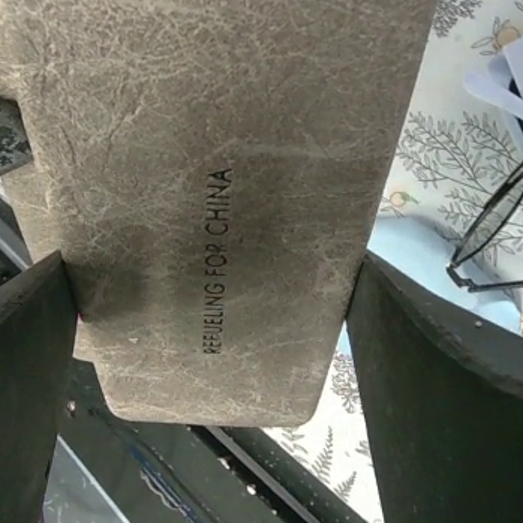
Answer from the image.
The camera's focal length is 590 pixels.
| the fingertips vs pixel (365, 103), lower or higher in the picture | lower |
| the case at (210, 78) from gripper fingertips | 6.7 centimeters |
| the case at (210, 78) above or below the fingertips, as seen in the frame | above |
